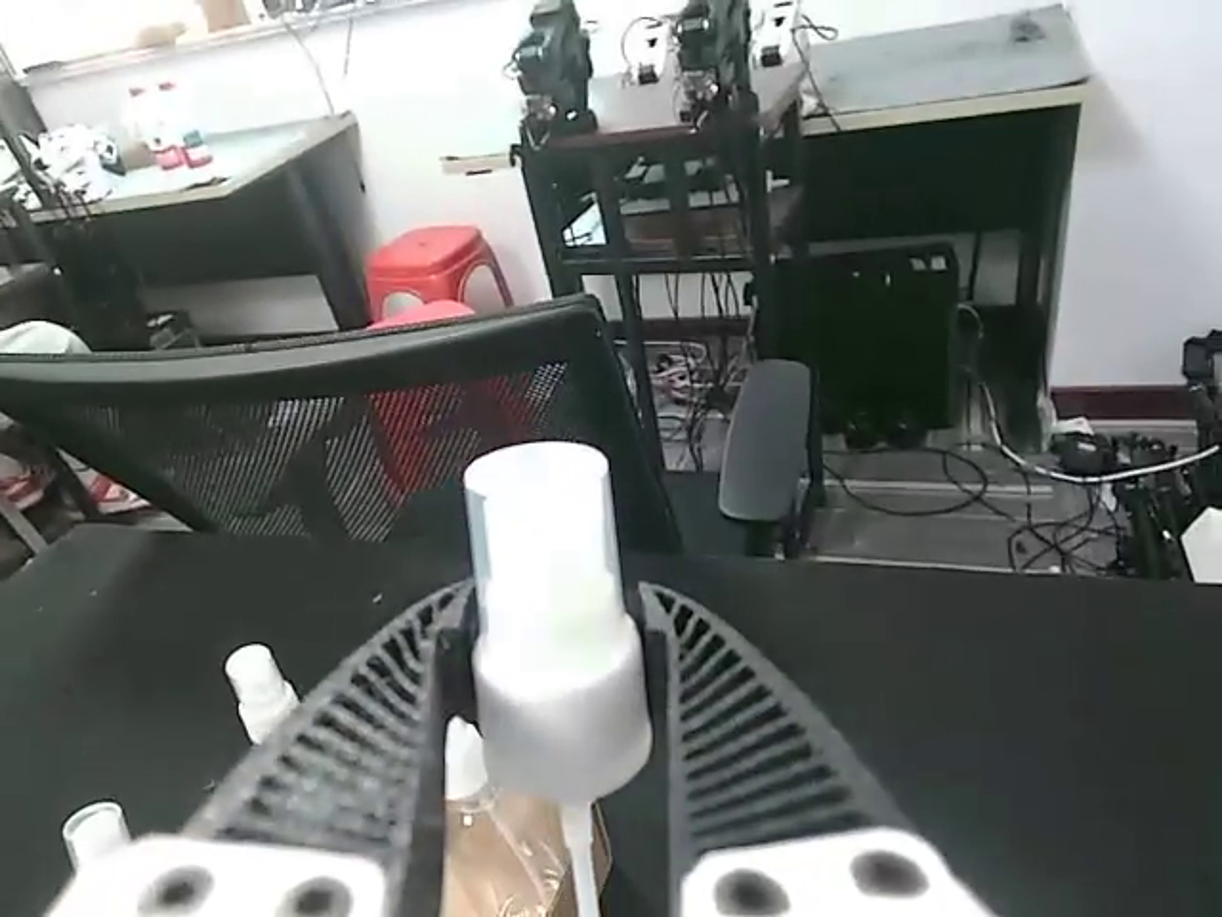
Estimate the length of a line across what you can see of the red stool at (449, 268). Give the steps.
Real size ≈ 32.6 cm
Edges: (366, 278), (497, 263)
Apparent size = √((497 − 366)² + (278 − 263)²) = 132 px
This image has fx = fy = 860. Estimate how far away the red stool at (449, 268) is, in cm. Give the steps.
Depth = focal length × real size / apparent size = 860 × 32.6 / 132 = 212.4 cm
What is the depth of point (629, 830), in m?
0.41
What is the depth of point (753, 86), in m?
1.34
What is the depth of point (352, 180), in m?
2.28
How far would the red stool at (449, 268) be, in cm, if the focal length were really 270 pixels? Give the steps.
Depth = focal length × real size / apparent size = 270 × 32.6 / 132 = 66.7 cm
